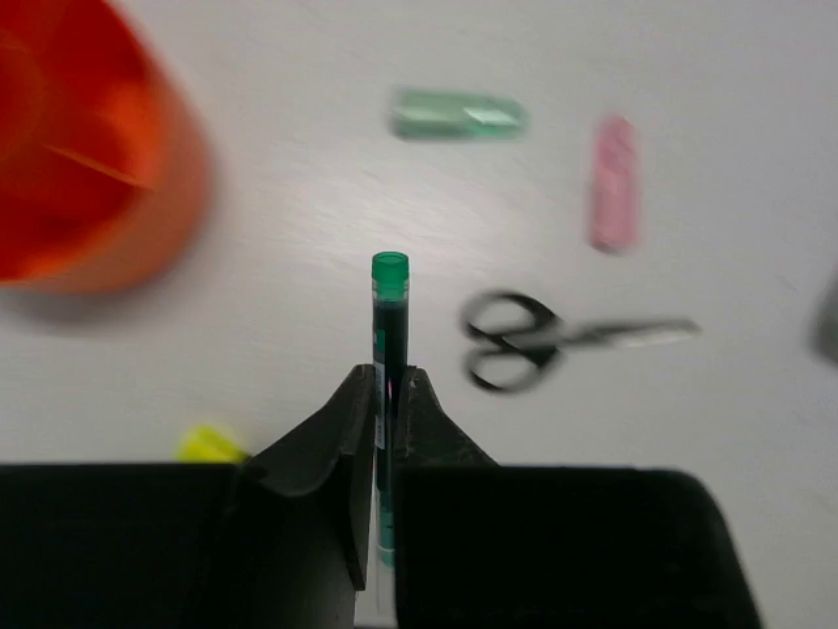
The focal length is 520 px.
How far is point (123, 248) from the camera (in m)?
0.24
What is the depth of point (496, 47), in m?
0.34
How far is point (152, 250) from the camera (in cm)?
27.1
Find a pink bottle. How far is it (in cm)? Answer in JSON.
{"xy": [612, 182], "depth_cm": 33.1}
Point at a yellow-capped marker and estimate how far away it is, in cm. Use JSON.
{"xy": [210, 443], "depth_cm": 30.7}
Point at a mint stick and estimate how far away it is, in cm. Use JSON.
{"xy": [460, 114], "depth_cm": 33.2}
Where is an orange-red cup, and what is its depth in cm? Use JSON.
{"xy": [79, 157], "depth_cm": 23.9}
